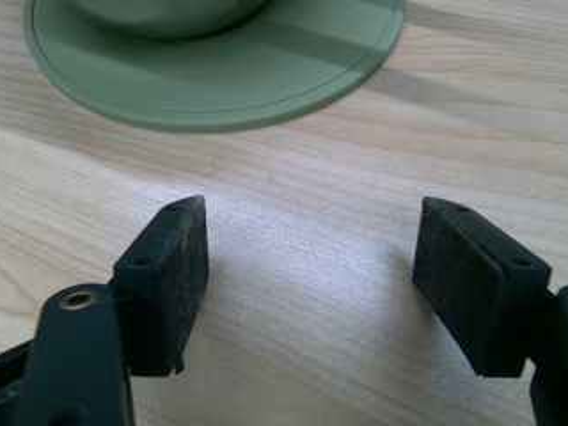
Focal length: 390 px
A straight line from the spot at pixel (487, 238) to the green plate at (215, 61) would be 11.2 cm long.
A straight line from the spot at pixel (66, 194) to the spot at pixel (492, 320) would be 11.9 cm long.
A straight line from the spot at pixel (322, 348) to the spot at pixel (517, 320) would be 4.7 cm long.
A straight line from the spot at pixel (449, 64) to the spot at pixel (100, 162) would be 13.3 cm long.
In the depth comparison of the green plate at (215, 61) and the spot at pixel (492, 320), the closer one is the spot at pixel (492, 320).
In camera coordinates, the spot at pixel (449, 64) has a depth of 14.9 cm.
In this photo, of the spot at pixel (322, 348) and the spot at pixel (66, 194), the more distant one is the spot at pixel (66, 194).
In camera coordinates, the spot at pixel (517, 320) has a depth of 6.5 cm.
